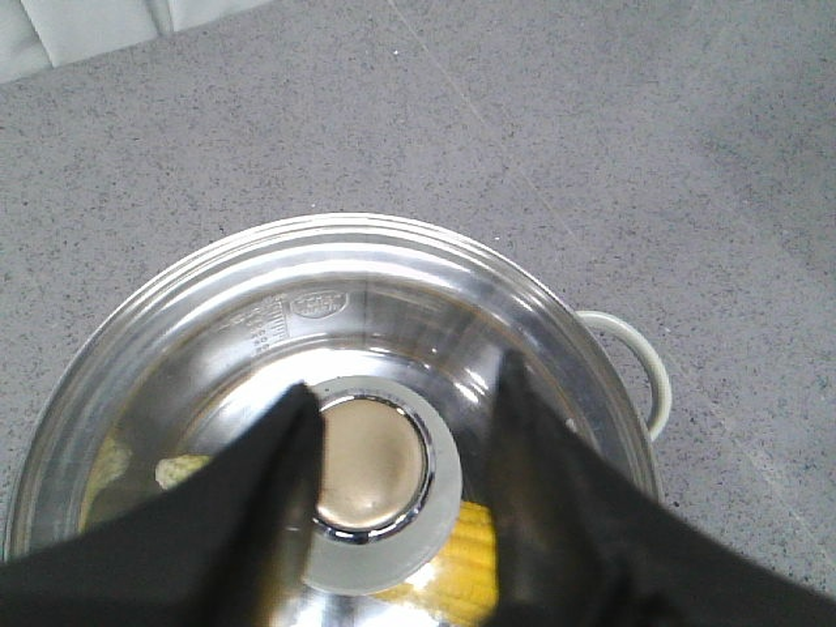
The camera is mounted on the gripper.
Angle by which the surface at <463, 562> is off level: 11°
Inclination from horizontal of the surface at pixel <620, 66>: 0°
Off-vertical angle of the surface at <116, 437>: 11°
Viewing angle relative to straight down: 26°
